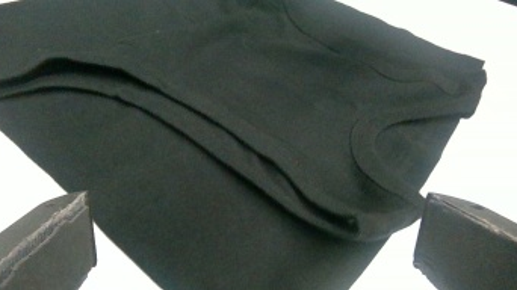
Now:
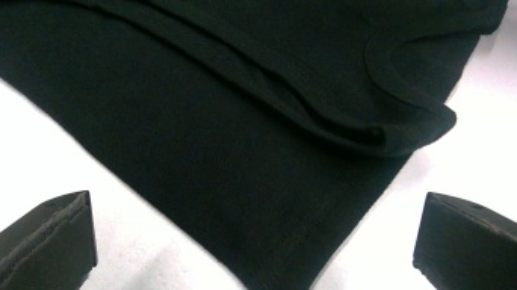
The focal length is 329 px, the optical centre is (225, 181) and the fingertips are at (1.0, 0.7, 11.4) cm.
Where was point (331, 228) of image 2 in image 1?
out of view
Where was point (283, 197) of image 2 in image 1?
[270, 276]
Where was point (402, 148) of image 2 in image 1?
[376, 235]
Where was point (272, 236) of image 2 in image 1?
out of view
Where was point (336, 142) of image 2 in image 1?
[318, 226]
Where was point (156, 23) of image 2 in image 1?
[166, 111]
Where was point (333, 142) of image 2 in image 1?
[316, 225]
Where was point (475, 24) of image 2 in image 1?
[453, 109]
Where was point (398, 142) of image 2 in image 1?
[371, 231]
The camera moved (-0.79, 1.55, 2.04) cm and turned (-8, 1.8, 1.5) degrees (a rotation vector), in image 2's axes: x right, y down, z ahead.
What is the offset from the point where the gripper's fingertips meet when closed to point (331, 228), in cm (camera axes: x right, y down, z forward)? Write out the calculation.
Match in image 1: out of view, so can't triangulate
Estimated depth ≈ 13.8 cm
Right of the camera = (x - centre x) × depth / focal length = (331 - 225) × 13.8 / 329 = 4.4 cm
Down from the camera = (y - centre y) × depth / focal length = (228 - 181) × 13.8 / 329 = 2.0 cm
From the fingertips = (right, down, depth) - fingertips = (4.4, 2.0, 13.8) - (1.0, 0.7, 11.4) = (3.4, 1.3, 2.4) cm
Would the fingertips close on that exact spot? no
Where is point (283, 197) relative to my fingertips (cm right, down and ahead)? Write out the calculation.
Match in image 1: (270, 276)
Lens distortion: small
With the camera's turn undone = (270, 276) rotated by (8, -1.8, -1.5) degrees = (260, 227)
Shift in y = 227 - 197 = 30 px
Pixels from centre = 227 - 181 = 46 px
Depth = (focal length × move down - pixels from centre × move ahead) / shift = (329 × 1.55 - 46 × 2.04) / 30 = (509.95 - 93.84) / 30 = 416.11 / 30 = 13.9 cm
Right of the camera = (x - centre x) × depth / focal length = (283 - 225) × 13.9 / 329 = 2.5 cm
Down from the camera = (y - centre y) × depth / focal length = (197 - 181) × 13.9 / 329 = 0.7 cm
From the fingertips = (right, down, depth) - fingertips = (2.5, 0.7, 13.9) - (1.0, 0.7, 11.4) = (1.5, 0.0, 2.5) cm
Would the fingertips close on that exact spot? no
